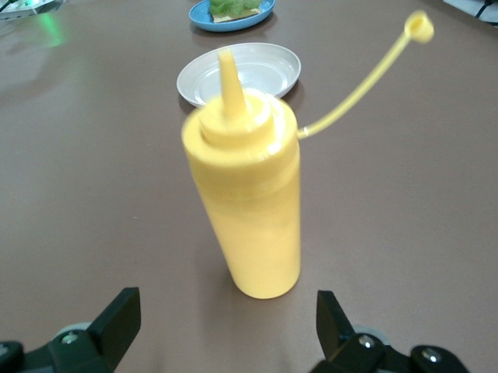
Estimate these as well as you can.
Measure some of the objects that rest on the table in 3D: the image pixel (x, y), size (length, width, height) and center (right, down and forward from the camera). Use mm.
- yellow squeeze bottle: [242, 148]; [56, 40, 187]; [5, 22, 200] mm

